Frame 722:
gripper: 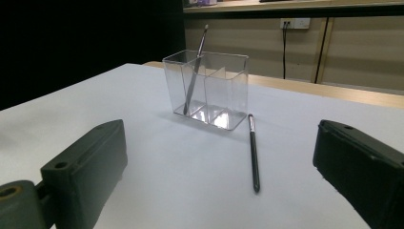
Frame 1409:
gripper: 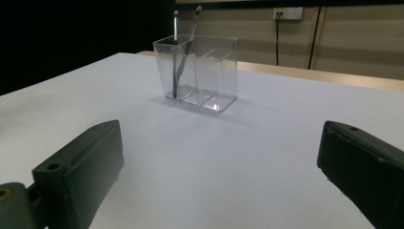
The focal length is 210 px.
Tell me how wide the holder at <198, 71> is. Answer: That'd be about 5.2 inches.
